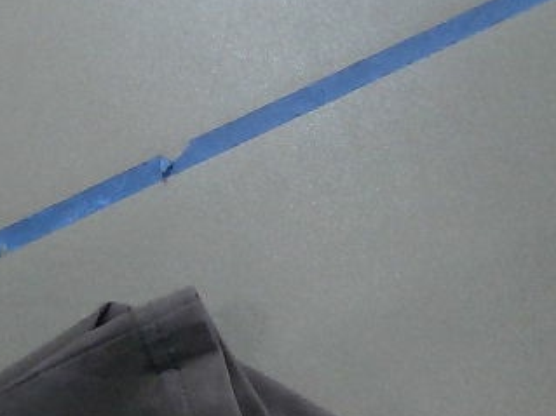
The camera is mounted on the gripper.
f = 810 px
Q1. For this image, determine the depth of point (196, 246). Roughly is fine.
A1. approximately 27 centimeters

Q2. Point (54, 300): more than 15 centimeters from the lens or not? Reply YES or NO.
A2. YES

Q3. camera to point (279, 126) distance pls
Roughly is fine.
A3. approximately 29 centimeters

